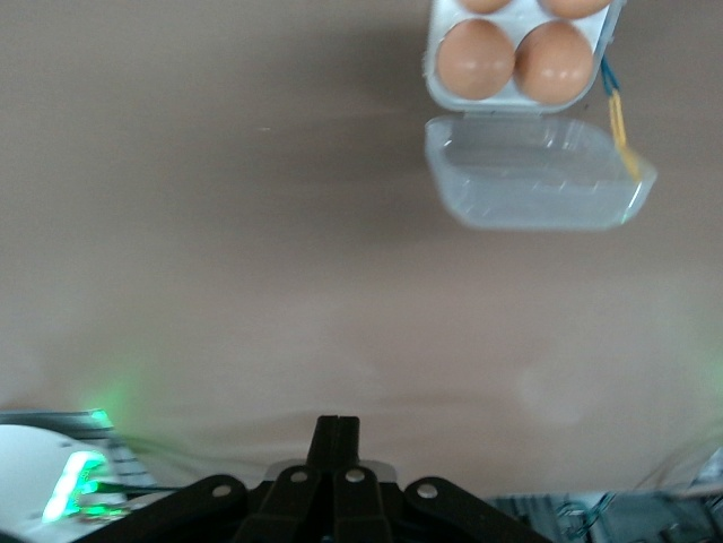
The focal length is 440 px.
1. Locate the box with one point. Format: JSON
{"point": [524, 195]}
2. Please determine how far apart the spot at pixel (185, 252) and the spot at pixel (389, 293) are. (Unit: centimeters) Format: JSON
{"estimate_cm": 18.6}
3. I'd like the distance from the camera to the spot at pixel (125, 93). (Unit: centimeters) Format: JSON
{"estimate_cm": 29.1}
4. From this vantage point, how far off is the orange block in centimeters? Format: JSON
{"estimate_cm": null}
